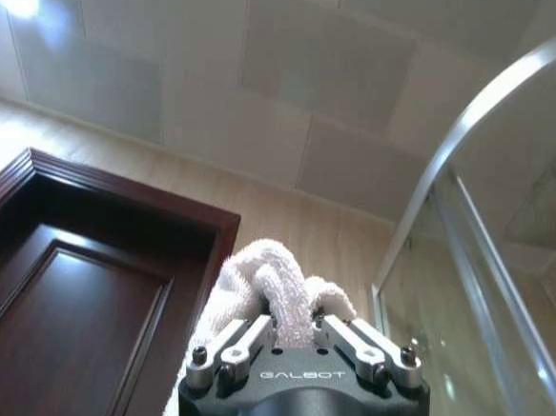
the spot at column 548, row 228 z-depth	121.0 centimeters
which farther the spot at column 457, row 148 or the spot at column 150, row 216	the spot at column 150, row 216
distance between the spot at column 548, row 228 and the spot at column 22, row 114	221.8 centimeters
distance camera to the spot at column 22, row 114	135.8 centimeters
camera proximity the spot at column 1, row 36 vs the spot at column 92, row 290	the spot at column 92, row 290
the spot at column 53, row 190 range from camera	116.0 centimeters
